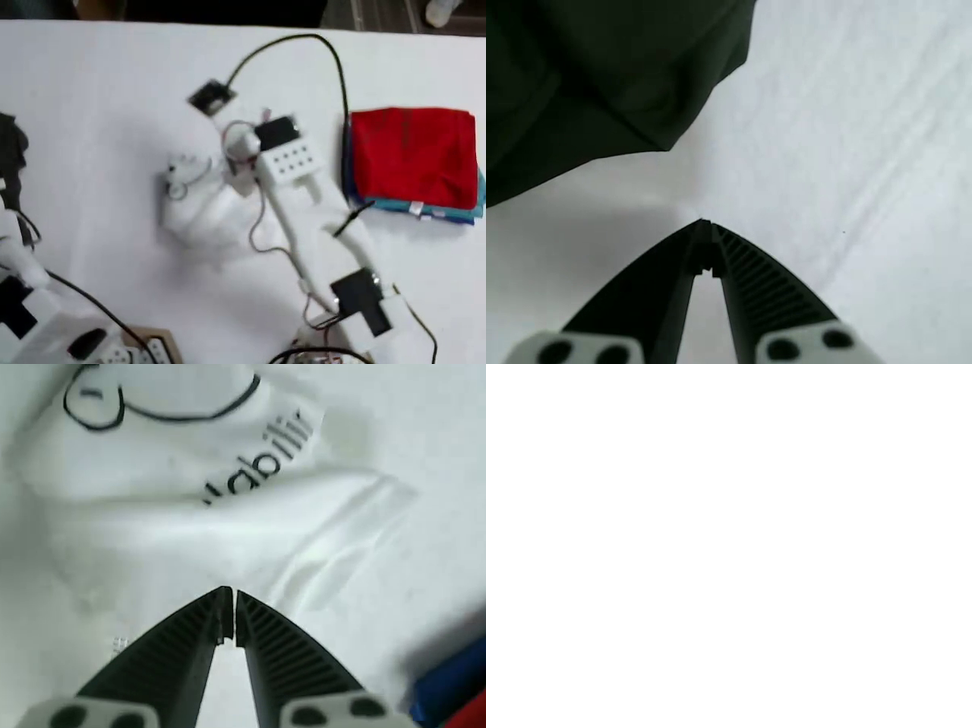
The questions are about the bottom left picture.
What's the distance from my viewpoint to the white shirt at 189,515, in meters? 0.195 m
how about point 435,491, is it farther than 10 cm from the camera yes
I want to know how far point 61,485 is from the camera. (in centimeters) 19.3 cm
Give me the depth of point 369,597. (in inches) 8.6 in
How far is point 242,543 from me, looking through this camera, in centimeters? 20.6 cm
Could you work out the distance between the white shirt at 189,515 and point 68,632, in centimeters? 10.2 cm
